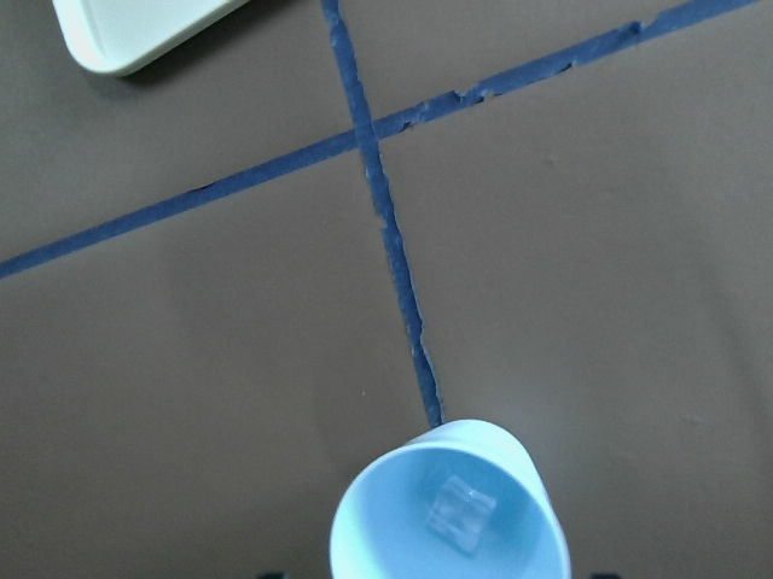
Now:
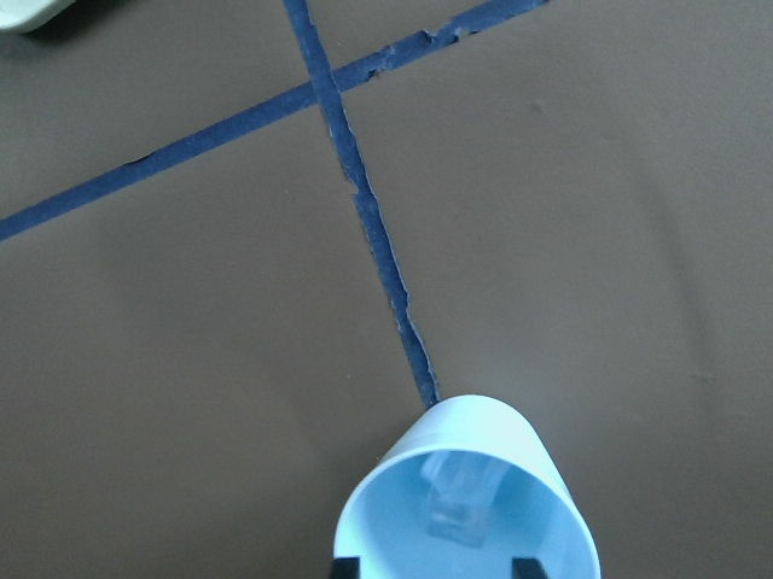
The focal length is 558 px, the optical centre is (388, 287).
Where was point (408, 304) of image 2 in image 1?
[422, 331]
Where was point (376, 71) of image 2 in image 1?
[410, 123]
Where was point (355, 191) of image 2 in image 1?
[384, 225]
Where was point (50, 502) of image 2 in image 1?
[88, 487]
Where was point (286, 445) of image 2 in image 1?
[302, 453]
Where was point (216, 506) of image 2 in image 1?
[234, 504]
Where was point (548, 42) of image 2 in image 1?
[563, 106]
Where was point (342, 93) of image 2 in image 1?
[379, 140]
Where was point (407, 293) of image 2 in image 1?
[422, 321]
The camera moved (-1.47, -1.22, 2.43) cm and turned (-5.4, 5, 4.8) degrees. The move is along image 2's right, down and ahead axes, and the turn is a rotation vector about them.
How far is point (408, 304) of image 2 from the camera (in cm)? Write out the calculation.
In image 1: (422, 331)
Lens distortion: small
Without the rotation = (422, 331) rotated by (5.4, -5, -4.8) degrees = (375, 277)
Disparity in x = 375 - 408 = -33 px
Pixels from centre = 375 - 388 = -13 px
Depth = (focal length × move right - pixels from centre × move ahead) / disparity = (558 × (-1.47) - (-13) × 2.43) / (-33) = (-820.26 - (-31.59)) / (-33) = -788.67 / (-33) = 23.9 cm
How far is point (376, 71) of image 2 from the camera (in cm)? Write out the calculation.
In image 1: (410, 123)
Lens distortion: small
Without the rotation = (410, 123) rotated by (5.4, -5, -4.8) degrees = (345, 65)
Disparity in x = 345 - 376 = -31 px
Pixels from centre = 345 - 388 = -43 px
Depth = (focal length × move right - pixels from centre × move ahead) / disparity = (558 × (-1.47) - (-43) × 2.43) / (-31) = (-820.26 - (-104.49)) / (-31) = -715.77 / (-31) = 23.1 cm
